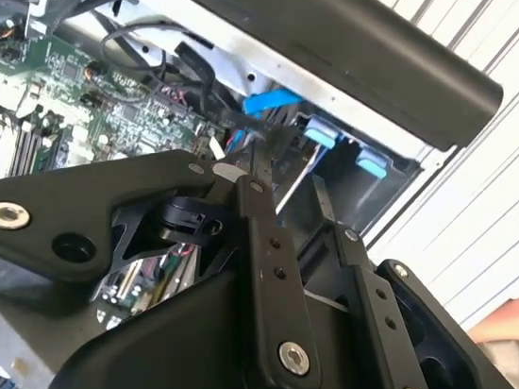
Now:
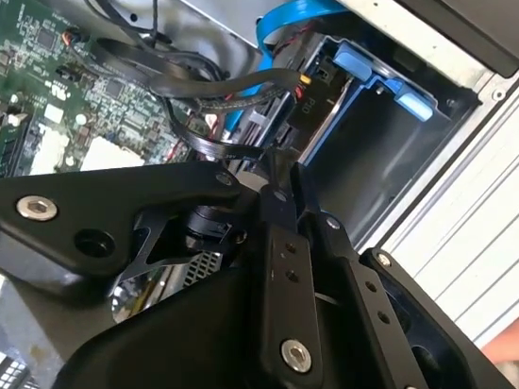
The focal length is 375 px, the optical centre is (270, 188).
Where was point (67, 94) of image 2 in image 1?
[90, 117]
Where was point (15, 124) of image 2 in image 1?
[48, 145]
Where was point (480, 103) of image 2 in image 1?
[423, 169]
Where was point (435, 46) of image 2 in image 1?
[383, 129]
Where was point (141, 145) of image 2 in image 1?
hidden
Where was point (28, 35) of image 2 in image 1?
[55, 68]
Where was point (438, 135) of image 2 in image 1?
[397, 182]
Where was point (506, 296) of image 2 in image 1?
[489, 288]
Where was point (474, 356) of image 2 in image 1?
on the gripper
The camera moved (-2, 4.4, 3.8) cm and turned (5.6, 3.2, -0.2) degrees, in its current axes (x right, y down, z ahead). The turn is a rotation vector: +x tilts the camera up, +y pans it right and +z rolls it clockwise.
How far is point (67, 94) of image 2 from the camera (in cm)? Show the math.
In image 1: (90, 117)
Lens distortion: small
With the camera's turn undone = (90, 117) rotated by (-5.6, -3.2, 0.2) degrees = (66, 152)
Shift in y = 152 − 94 = 58 px
Pixels from centre = 152 − 188 = -36 px
Depth = (focal length × move down − pixels from centre × move ahead) ÷ shift = (375 × 4.4 − (-36) × 3.8) ÷ 58 = (1650 − (-136.8)) ÷ 58 = 1786.8 ÷ 58 = 30.8 cm
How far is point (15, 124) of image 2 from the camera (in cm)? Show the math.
In image 1: (48, 145)
Lens distortion: small
With the camera's turn undone = (48, 145) rotated by (-5.6, -3.2, 0.2) degrees = (20, 180)
Shift in y = 180 − 124 = 56 px
Pixels from centre = 180 − 188 = -8 px
Depth = (focal length × move down − pixels from centre × move ahead) ÷ shift = (375 × 4.4 − (-8) × 3.8) ÷ 56 = (1650 − (-30.4)) ÷ 56 = 1680.4 ÷ 56 = 30.0 cm
